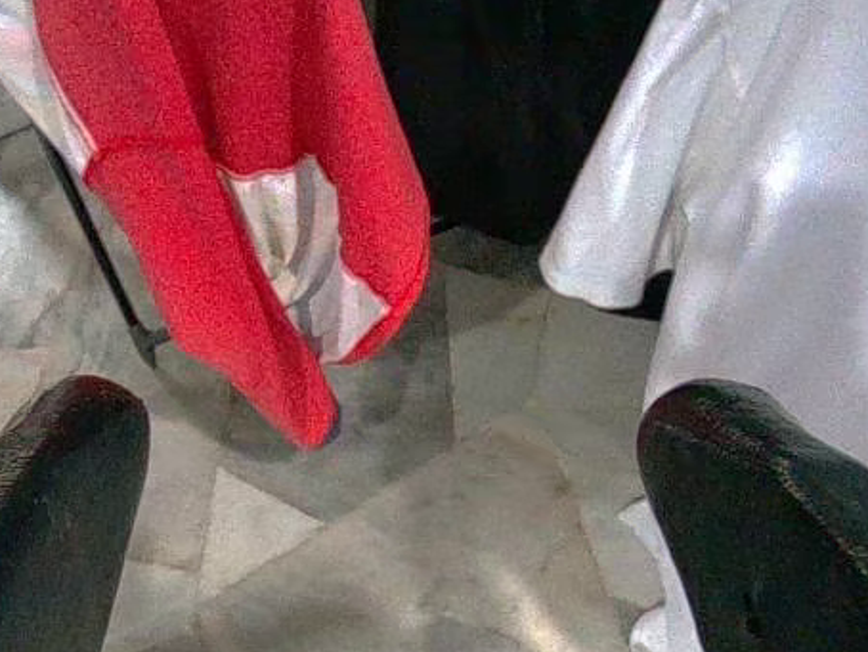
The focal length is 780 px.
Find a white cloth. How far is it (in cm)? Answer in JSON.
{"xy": [769, 161], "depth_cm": 42.9}
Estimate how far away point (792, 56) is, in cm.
40.8
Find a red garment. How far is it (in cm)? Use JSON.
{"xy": [209, 48], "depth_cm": 43.7}
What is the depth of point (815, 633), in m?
0.067
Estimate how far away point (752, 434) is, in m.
0.081
